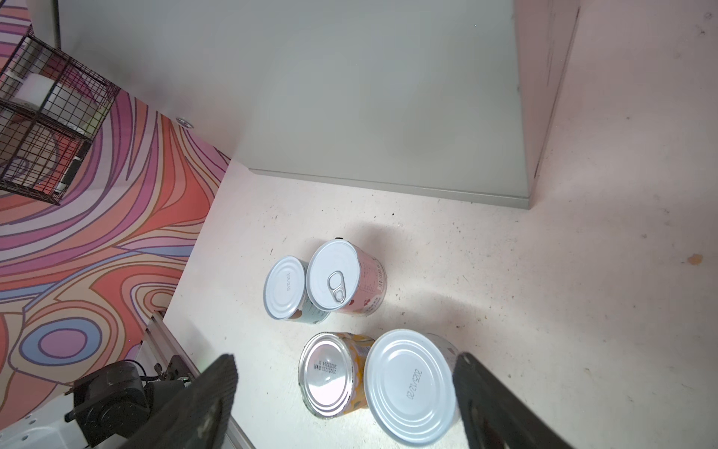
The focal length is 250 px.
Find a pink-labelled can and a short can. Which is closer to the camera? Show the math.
Pink-labelled can: at (345, 275), depth ≈ 27.0 cm
Short can: at (333, 359), depth ≈ 22.9 cm
Comparison: 22.9 < 27.0
Answer: short can
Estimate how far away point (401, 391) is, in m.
0.199
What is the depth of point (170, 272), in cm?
68.2
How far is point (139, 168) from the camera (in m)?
0.612
